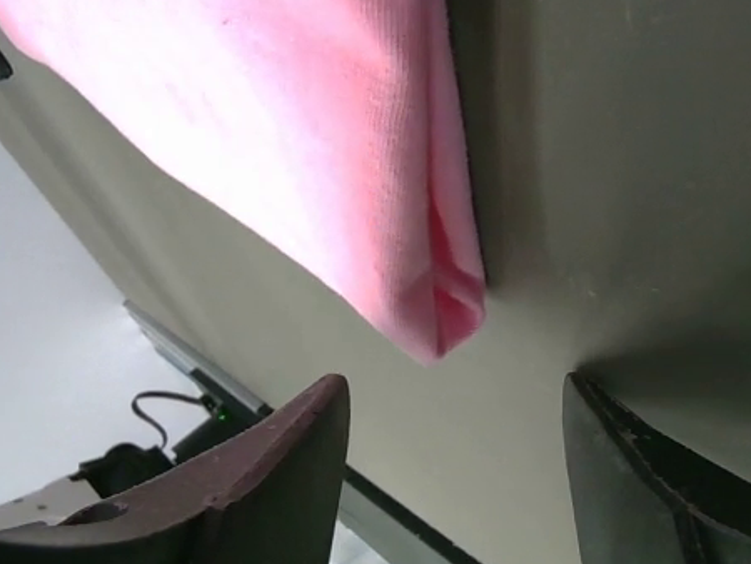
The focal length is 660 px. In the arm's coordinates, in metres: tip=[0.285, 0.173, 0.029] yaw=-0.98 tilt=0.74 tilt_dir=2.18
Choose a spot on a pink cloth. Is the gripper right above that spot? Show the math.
Pink cloth: pixel (274, 62)
Going straight down, the gripper lands at: (507, 334)
Offset right in the image ≈ -0.039 m
Offset up in the image ≈ 0.066 m
Image right, in the arm's axes = (cos(yaw), sin(yaw)) = (cos(-0.98), sin(-0.98)) = (0.557, -0.830)
Image up, in the arm's axes = (-sin(yaw), cos(yaw)) = (0.830, 0.557)
Move = offset right × image right + offset up × image up = -0.039 × (0.557, -0.830) + 0.066 × (0.830, 0.557) = (0.033, 0.069) m
Goal = tip + move = (0.285, 0.173) + (0.033, 0.069) = (0.318, 0.242) m
Length of the move = √(0.033² + 0.069²) = 0.076 m
Lined up (within 0.02 m)? 0.076 ≥ 0.02, so no
